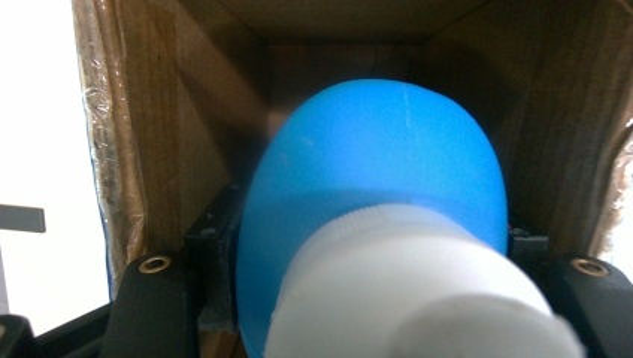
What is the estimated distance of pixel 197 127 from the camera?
89mm

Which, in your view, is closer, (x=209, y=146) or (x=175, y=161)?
(x=175, y=161)

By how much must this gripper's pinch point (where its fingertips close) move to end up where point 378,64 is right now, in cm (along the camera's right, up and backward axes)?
(2.9, 7.9, -9.1)

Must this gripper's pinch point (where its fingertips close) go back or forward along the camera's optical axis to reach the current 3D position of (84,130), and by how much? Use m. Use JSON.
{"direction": "forward", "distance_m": 0.119}

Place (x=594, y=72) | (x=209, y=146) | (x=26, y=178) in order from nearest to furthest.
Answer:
(x=594, y=72)
(x=209, y=146)
(x=26, y=178)

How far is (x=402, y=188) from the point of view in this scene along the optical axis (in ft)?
0.237

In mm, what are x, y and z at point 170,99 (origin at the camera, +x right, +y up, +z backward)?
(-33, 18, -73)

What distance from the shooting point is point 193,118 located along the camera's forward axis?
8.5 centimetres

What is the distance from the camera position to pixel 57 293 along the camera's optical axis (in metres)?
0.263

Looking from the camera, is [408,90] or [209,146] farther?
[209,146]

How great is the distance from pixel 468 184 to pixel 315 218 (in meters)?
0.036

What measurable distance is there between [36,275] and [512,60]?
34.8 centimetres

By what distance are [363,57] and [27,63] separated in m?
0.231

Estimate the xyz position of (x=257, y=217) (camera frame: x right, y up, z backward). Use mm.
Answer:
(-14, -9, -77)

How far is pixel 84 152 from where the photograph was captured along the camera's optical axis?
23.5 centimetres

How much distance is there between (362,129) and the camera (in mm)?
72

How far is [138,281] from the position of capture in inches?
2.60

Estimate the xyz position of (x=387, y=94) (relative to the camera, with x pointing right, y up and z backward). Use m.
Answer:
(0.016, 0.019, -0.074)

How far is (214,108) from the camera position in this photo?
10.0 centimetres

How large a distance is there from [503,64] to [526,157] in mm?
36

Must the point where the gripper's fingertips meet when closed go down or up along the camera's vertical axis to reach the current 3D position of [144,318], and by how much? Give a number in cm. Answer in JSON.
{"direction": "down", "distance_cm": 1.9}

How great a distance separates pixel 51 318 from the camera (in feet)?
0.882

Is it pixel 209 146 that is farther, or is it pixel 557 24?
pixel 209 146

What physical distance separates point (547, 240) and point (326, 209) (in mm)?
50

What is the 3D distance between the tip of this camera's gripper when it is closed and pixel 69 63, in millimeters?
227

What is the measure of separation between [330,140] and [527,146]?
5.1 centimetres

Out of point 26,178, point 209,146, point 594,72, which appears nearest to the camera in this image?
point 594,72
